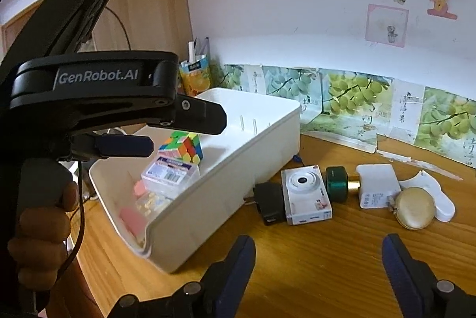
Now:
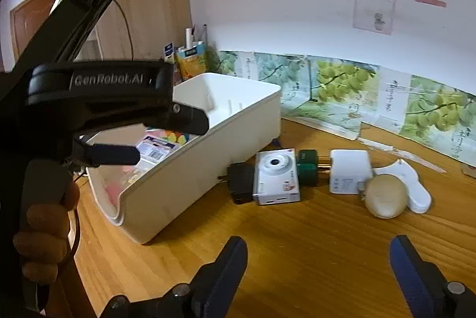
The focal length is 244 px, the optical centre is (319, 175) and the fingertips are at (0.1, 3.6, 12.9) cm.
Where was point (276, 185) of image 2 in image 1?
[308, 204]
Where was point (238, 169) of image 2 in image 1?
[267, 189]
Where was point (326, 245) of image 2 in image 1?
[364, 260]
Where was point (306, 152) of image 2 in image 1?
[334, 169]
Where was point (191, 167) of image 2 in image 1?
[217, 191]
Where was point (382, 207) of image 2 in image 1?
[412, 219]
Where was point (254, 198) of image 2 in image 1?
[287, 219]
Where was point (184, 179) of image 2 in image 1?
[211, 203]
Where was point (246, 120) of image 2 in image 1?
[270, 138]
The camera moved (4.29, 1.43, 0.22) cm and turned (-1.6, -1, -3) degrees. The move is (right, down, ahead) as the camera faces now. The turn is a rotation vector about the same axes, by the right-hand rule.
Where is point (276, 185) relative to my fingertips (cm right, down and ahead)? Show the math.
Match in image 1: (308, 204)
Lens distortion: small
Corrected for the turn = (308, 204) rotated by (1.6, 1, 3) degrees = (311, 197)
Parallax in x = 311 - 276 = 35 px
Pixels from centre = 311 - 319 = -8 px
Depth = (focal length * move right - pixels from centre * move ahead) / parallax = (244 * 4.29 - (-8) * 0.22) / 35 = (1046.76 - (-1.76)) / 35 = 1048.52 / 35 = 30.0 cm
Right of the camera = (x - centre x) * depth / focal length = (276 - 319) * 30.0 / 244 = -5.3 cm
Down from the camera = (y - centre y) * depth / focal length = (185 - 175) * 30.0 / 244 = 1.2 cm
Offset = (right, down, depth) - fingertips = (-5.3, 1.2, 30.0) - (0.1, 3.6, 12.9) = (-5.4, -2.4, 17.1) cm
Between the fingers? no
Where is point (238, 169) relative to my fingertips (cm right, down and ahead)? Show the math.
Match in image 1: (267, 189)
Lens distortion: small
Corrected for the turn = (267, 189) rotated by (1.6, 1, 3) degrees = (271, 180)
Parallax in x = 271 - 238 = 33 px
Pixels from centre = 271 - 319 = -48 px
Depth = (focal length * move right - pixels from centre * move ahead) / parallax = (244 * 4.29 - (-48) * 0.22) / 33 = (1046.76 - (-10.56)) / 33 = 1057.32 / 33 = 32.0 cm
Right of the camera ≈ -11.0 cm
Down from the camera ≈ -0.8 cm
Offset = (right, down, depth) - fingertips = (-11.0, -0.8, 32.0) - (0.1, 3.6, 12.9) = (-11.1, -4.4, 19.1) cm
Between the fingers? no
